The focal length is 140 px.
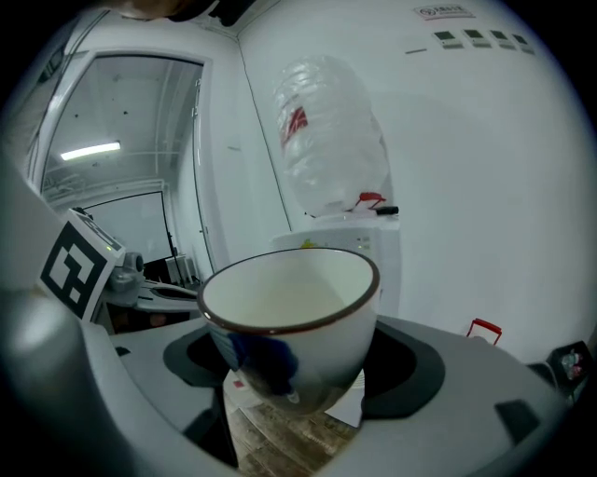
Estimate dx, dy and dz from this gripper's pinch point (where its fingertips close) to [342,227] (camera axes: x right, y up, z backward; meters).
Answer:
(0.079, 0.075, -0.115)

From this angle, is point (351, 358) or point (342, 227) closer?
point (351, 358)

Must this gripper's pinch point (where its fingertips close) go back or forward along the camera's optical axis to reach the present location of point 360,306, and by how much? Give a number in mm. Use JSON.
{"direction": "back", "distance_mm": 42}

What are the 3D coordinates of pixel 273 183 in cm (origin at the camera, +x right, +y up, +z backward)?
(-12.0, 28.0, -65.5)

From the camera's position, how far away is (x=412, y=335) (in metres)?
0.069

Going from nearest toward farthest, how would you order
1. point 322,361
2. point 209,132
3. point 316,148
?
point 322,361
point 316,148
point 209,132

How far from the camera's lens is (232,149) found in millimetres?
718

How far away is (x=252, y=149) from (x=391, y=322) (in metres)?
0.896

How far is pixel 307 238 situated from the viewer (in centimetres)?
27.4

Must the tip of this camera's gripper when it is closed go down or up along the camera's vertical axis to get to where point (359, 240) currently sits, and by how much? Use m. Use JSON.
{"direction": "up", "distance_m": 0.054}

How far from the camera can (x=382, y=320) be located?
9.2cm

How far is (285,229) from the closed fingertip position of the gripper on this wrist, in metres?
0.586

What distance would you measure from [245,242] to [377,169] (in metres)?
0.749

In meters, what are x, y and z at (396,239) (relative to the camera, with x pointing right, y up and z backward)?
(0.137, 0.002, -0.173)

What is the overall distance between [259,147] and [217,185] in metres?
0.312

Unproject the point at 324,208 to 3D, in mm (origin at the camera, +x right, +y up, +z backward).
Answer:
(59, 76, -315)

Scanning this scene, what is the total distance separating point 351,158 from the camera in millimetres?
245

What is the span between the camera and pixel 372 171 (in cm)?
24.9

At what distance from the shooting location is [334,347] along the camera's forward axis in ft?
0.202

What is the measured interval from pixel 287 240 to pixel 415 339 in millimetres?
276

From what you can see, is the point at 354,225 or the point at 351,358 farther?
the point at 354,225

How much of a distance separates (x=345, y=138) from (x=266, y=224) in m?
0.602

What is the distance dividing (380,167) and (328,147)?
114 mm

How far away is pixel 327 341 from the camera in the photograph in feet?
0.194

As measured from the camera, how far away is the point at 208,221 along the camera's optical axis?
2.250 ft

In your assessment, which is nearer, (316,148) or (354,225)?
(354,225)

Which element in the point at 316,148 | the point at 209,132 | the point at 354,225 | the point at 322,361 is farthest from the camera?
the point at 209,132
